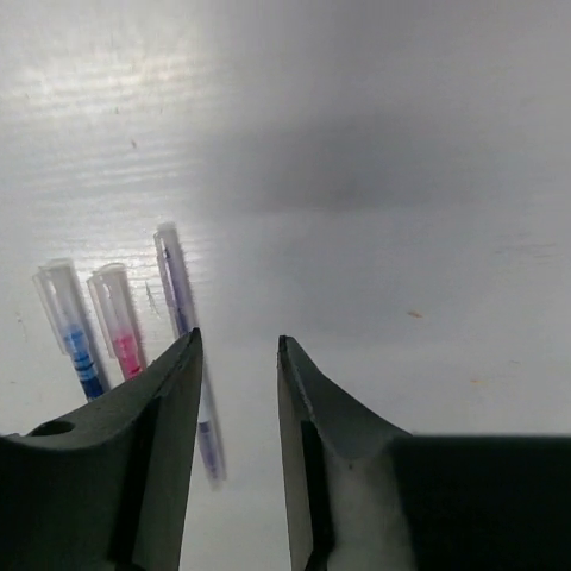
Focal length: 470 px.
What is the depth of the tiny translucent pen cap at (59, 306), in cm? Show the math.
Actual size: about 1.7 cm
Endpoints: (45, 312), (79, 300)
Size in pixels = sqrt((79 - 45)^2 + (312 - 300)^2) = 36 px
Depth = focal length * actual size / size in pixels = 470 * 1.7 / 36 = 22.2 cm
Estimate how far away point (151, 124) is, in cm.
18.2
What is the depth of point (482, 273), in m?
0.214
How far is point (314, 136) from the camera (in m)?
0.186
